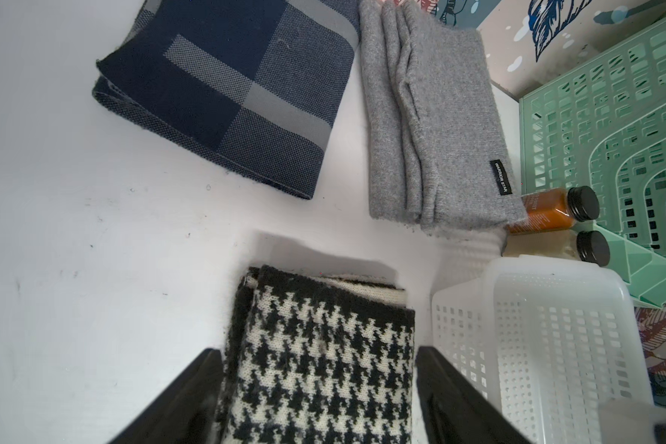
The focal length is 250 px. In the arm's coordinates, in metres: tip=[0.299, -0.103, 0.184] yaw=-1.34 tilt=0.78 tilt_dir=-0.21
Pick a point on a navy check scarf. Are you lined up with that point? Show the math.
Navy check scarf: at (229, 91)
Where the gripper would land, going straight down: (262, 313)
Gap right in the picture ≈ -0.038 m
Gap up in the picture ≈ 0.202 m
Picture right, in the arm's axes = (cos(yaw), sin(yaw)) = (cos(-1.34), sin(-1.34)) = (0.229, -0.973)
Picture up, in the arm's axes = (-sin(yaw), cos(yaw)) = (0.973, 0.229)
Move = gap right × picture right + gap up × picture up = -0.038 × (0.229, -0.973) + 0.202 × (0.973, 0.229) = (0.188, 0.083) m
New position = tip + move = (0.299, -0.103) + (0.188, 0.083) = (0.487, -0.020) m
Distance to move = √(0.188² + 0.083²) = 0.206 m
Lined up (within 0.02 m)? 0.206 ≥ 0.02, so no
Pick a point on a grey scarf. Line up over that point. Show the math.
Grey scarf: at (432, 122)
Where the gripper would land, going straight down: (262, 313)
Gap right in the picture ≈ 0.201 m
Gap up in the picture ≈ 0.202 m
Picture right, in the arm's axes = (cos(yaw), sin(yaw)) = (cos(-1.34), sin(-1.34)) = (0.229, -0.973)
Picture up, in the arm's axes = (-sin(yaw), cos(yaw)) = (0.973, 0.229)
Move = gap right × picture right + gap up × picture up = 0.201 × (0.229, -0.973) + 0.202 × (0.973, 0.229) = (0.243, -0.149) m
New position = tip + move = (0.299, -0.103) + (0.243, -0.149) = (0.542, -0.252) m
Distance to move = √(0.243² + (-0.149)²) = 0.285 m
Lined up before the move (within 0.02 m)? 0.285 ≥ 0.02, so no
